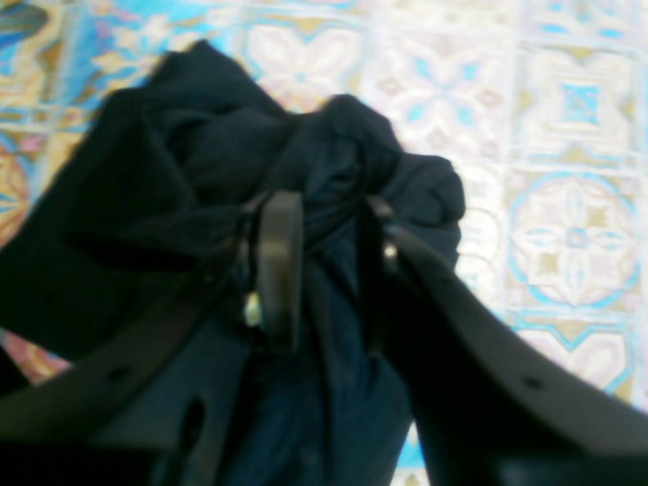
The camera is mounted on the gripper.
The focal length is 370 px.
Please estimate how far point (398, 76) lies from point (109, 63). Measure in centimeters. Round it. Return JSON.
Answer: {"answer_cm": 17}
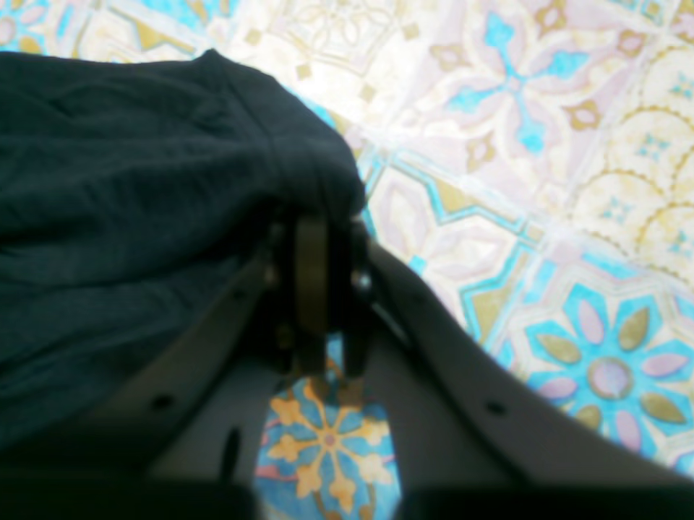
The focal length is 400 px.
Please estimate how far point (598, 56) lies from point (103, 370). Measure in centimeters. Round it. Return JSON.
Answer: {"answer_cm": 26}
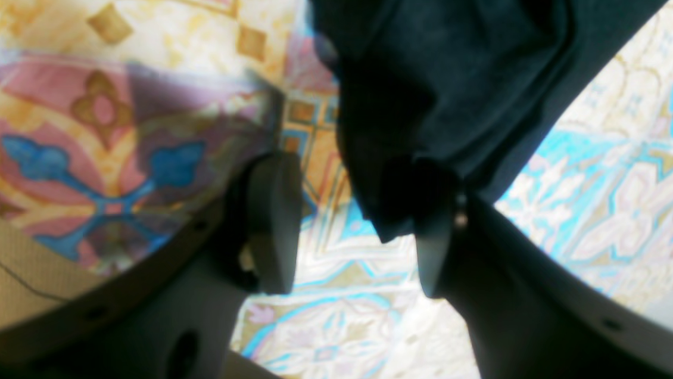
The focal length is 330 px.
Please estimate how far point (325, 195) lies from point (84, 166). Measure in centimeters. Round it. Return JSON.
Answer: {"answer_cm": 7}
